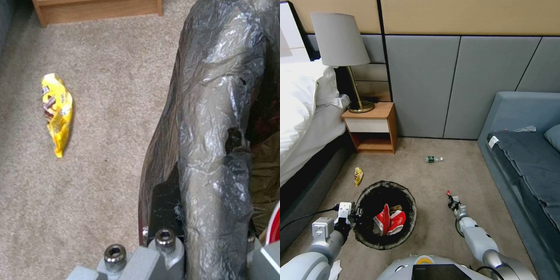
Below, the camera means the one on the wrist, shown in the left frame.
<question>To pick up the yellow snack wrapper at (x=57, y=113), how wide is it across in millimeters?</question>
<answer>approx. 70 millimetres</answer>
